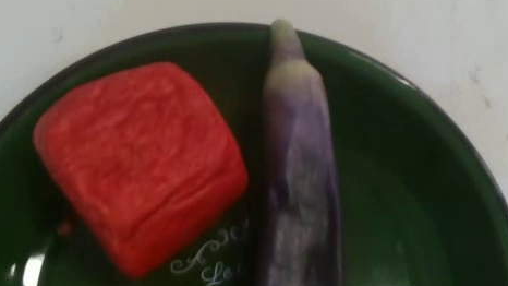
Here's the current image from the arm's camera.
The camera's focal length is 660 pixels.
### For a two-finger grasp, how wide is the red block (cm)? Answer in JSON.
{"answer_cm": 5.7}

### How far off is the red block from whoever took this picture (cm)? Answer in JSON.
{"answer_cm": 21.9}

